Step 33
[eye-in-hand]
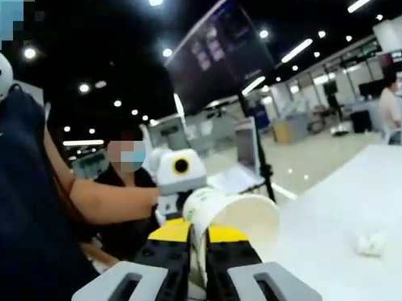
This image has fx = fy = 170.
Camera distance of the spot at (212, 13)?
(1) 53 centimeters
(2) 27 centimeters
(1) 53 centimeters
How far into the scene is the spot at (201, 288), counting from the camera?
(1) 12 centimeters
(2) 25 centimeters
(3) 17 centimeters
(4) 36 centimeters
(4) 36 centimeters
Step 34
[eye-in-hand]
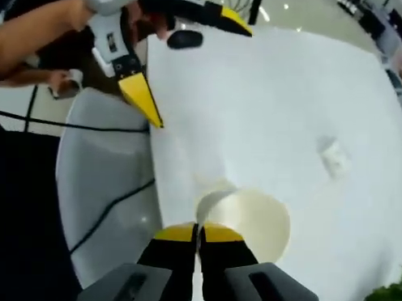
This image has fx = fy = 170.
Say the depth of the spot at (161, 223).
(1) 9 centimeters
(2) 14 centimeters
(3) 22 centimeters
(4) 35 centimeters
(4) 35 centimeters
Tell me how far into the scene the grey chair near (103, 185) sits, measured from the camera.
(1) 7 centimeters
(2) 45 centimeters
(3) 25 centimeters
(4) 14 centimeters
(3) 25 centimeters
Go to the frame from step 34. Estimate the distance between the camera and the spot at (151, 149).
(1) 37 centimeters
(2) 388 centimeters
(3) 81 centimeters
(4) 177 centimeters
(1) 37 centimeters
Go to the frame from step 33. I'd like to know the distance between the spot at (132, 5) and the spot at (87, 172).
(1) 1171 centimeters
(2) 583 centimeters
(2) 583 centimeters
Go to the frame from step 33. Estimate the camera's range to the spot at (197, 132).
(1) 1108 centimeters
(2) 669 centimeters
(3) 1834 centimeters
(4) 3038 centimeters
(2) 669 centimeters
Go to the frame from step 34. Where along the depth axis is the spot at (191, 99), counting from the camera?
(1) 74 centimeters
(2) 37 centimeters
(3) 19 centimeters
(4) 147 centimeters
(2) 37 centimeters
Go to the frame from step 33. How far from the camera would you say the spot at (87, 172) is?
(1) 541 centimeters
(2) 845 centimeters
(1) 541 centimeters
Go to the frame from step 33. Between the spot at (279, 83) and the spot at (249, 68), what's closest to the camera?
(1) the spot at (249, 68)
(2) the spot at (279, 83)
(1) the spot at (249, 68)
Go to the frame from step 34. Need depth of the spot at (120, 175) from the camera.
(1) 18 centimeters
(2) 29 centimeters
(2) 29 centimeters
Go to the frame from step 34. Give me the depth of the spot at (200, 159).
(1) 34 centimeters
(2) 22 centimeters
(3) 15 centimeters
(1) 34 centimeters
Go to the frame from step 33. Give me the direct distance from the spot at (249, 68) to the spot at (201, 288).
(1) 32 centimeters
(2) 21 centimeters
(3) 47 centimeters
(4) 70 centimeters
(4) 70 centimeters
